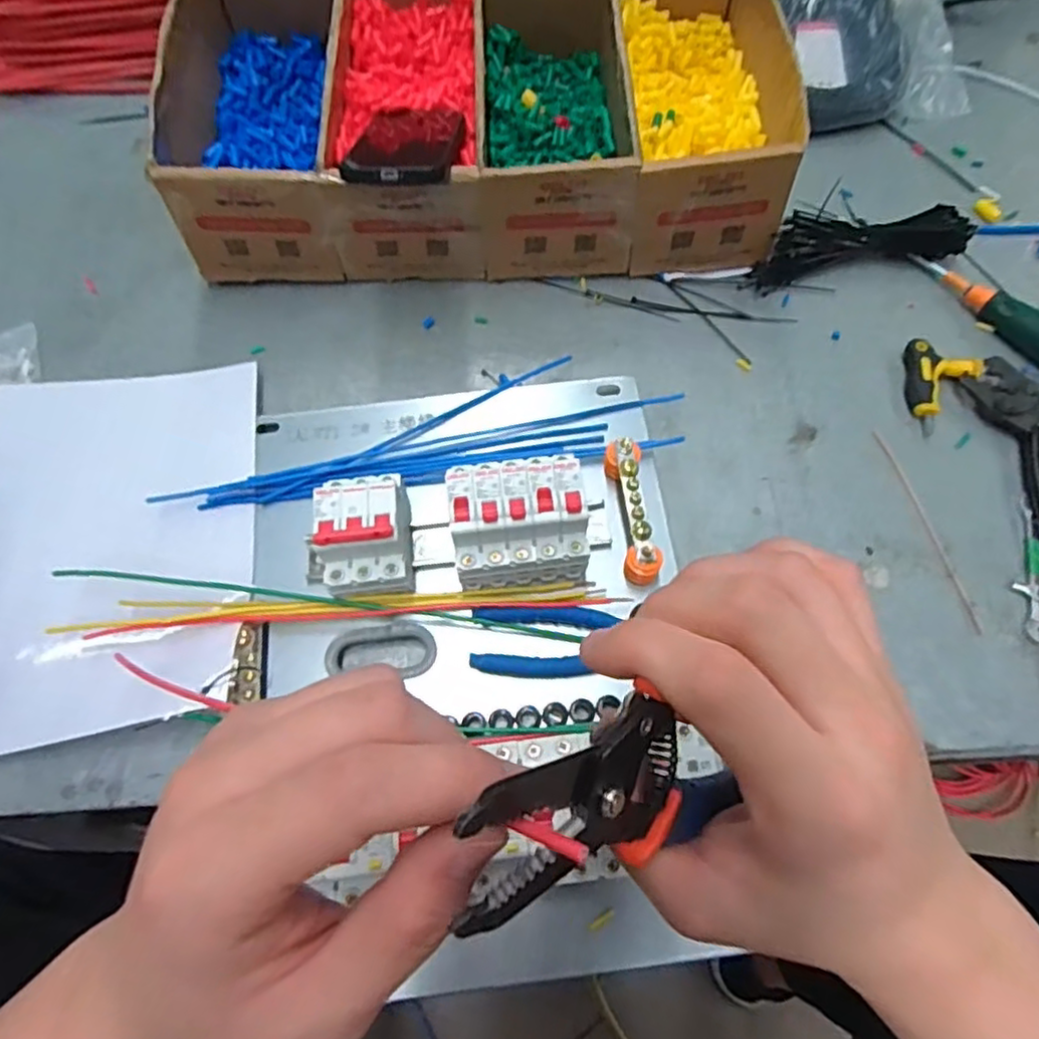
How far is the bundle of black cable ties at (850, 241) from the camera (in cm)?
61.1
